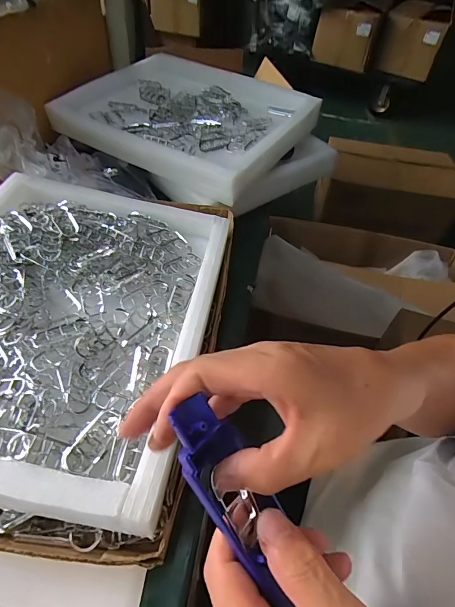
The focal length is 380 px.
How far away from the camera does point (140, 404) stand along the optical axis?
23.4cm

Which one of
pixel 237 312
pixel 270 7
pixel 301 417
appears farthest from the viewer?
pixel 270 7

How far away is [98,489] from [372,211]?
159.6 centimetres

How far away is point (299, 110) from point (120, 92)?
1.003 ft

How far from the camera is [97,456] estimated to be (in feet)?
0.902

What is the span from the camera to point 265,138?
557mm

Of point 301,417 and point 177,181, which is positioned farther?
point 177,181

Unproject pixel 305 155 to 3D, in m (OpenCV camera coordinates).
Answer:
(0.127, -0.242, 0.611)

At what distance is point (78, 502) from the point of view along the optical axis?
24.5 centimetres

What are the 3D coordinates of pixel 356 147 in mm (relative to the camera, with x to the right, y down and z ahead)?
(540, -650, 1567)

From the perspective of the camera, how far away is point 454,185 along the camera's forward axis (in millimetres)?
1437

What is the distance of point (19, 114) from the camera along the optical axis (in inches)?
20.23

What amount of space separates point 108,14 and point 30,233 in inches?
21.03

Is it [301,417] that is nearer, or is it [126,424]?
[301,417]

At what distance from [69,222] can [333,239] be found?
88.0cm

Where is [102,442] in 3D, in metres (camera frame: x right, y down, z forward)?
(-0.094, 0.104, 0.280)

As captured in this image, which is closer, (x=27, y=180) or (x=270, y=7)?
(x=27, y=180)

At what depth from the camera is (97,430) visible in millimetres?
284

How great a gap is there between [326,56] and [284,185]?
2005 millimetres

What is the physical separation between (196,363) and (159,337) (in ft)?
0.508

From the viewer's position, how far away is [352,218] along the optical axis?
1619mm

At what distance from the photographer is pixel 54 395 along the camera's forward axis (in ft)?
1.016

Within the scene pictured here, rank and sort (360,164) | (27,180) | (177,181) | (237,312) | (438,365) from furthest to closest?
(360,164) → (237,312) → (177,181) → (27,180) → (438,365)
